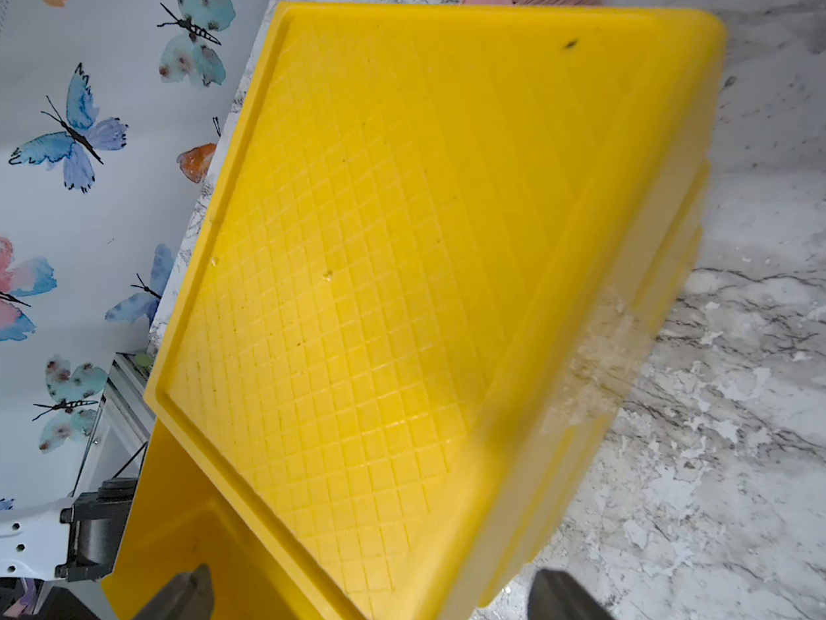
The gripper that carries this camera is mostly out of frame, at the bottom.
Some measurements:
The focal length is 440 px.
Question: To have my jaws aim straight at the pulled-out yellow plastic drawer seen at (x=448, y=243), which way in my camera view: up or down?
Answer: Move up in the image.

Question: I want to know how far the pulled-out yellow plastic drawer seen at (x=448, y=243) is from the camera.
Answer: Roughly 15.1 cm from the viewpoint.

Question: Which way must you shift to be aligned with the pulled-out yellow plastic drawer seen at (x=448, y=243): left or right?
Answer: It's right for the pulled-out yellow plastic drawer seen at (x=448, y=243).

